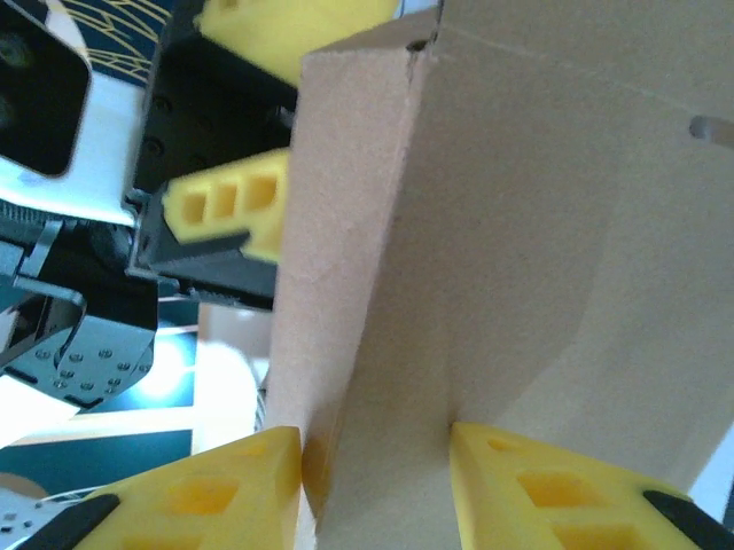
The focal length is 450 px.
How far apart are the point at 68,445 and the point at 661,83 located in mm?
876

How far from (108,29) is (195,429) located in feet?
2.10

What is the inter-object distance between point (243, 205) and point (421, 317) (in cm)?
5.7

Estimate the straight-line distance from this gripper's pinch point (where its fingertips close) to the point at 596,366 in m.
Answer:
0.06

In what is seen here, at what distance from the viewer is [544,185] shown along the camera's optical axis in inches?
3.13

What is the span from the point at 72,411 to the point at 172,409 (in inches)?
22.13

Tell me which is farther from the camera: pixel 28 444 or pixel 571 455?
pixel 28 444

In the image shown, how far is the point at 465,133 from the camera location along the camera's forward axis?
6.9cm

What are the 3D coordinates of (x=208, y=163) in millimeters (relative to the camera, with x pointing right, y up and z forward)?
(-56, 41, 160)

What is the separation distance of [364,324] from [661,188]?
0.07 meters

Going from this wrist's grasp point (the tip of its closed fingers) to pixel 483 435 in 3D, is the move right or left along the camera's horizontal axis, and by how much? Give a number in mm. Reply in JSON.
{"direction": "right", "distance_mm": 19}

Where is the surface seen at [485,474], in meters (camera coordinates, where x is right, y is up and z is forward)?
(0.018, -0.029, 0.068)

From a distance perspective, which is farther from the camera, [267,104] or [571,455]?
[267,104]

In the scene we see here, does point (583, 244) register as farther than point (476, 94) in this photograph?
Yes

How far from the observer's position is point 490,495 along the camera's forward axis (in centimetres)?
6.5

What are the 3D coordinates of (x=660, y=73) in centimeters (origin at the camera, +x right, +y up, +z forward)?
(5.1, 3.6, 7.8)

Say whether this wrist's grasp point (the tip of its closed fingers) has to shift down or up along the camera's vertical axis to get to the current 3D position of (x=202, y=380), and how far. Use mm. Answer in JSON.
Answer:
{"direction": "down", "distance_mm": 141}

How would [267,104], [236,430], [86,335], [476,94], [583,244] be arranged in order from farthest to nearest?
[236,430]
[86,335]
[267,104]
[583,244]
[476,94]

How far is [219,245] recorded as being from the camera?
0.11 metres

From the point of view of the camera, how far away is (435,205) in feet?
0.24

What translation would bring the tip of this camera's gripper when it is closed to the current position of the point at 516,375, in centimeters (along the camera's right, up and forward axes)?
(2.9, 1.4, 0.1)

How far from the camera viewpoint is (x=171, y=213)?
0.12 metres

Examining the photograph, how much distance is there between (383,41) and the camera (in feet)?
0.24

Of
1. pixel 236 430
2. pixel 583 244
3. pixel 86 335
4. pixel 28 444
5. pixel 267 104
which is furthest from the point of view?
pixel 236 430

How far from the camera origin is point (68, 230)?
0.22 m

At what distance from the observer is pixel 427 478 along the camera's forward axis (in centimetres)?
9.5

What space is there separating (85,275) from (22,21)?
0.13 metres
